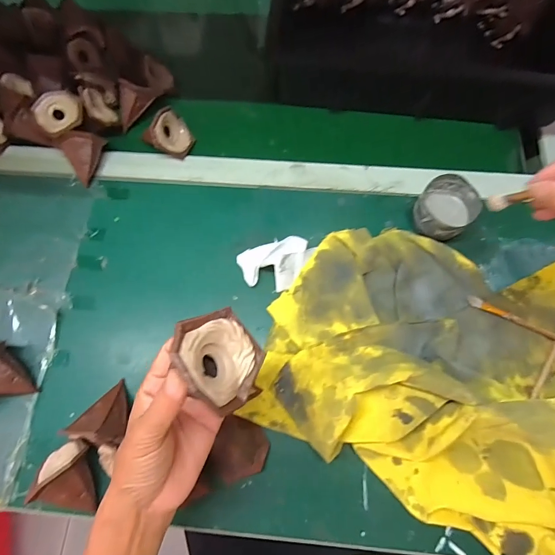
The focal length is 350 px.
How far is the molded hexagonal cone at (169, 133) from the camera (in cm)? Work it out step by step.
Edges: (152, 121), (192, 148)
True span ≈ 6.7 cm
Span in the image = √((192 - 152)² + (148 - 121)²) = 48 px
Distance = focal length × true span / span in the image = 350 × 6.7 / 48 = 48.9 cm
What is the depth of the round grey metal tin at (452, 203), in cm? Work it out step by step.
Edges: (419, 233), (470, 183)
True span ≈ 8.6 cm
Span in the image = √((470 - 419)² + (233 - 183)²) = 71 px
Distance = focal length × true span / span in the image = 350 × 8.6 / 71 = 42.4 cm
